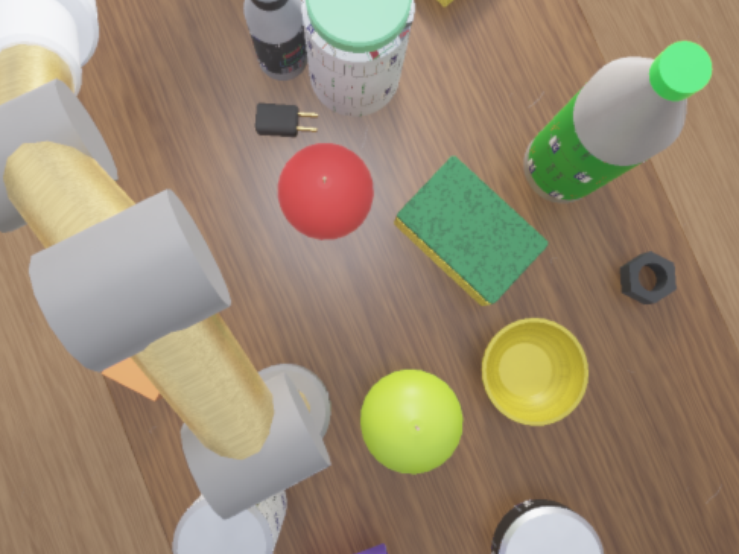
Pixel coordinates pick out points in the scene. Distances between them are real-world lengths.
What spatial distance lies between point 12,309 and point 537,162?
3.881ft

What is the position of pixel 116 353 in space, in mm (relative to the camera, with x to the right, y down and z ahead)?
(-105, 32, 278)

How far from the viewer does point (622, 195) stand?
1.963 ft

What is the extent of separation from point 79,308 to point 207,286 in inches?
1.96

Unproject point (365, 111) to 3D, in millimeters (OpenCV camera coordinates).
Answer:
(-3, -141, 580)

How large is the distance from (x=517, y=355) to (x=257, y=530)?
0.26 metres

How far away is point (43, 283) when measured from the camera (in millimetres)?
264

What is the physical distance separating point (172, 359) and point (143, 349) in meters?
0.01

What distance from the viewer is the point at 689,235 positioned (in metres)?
1.43

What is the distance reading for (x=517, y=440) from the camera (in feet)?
1.89

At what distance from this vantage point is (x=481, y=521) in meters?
0.57

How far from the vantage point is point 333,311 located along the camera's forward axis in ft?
1.90

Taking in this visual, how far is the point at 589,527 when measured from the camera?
538mm

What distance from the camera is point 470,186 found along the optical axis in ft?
1.81

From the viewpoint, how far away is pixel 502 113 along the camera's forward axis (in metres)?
0.60

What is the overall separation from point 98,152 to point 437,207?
281 millimetres

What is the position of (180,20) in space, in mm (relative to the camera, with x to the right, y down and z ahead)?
(-168, -227, 597)

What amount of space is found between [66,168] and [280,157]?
291mm
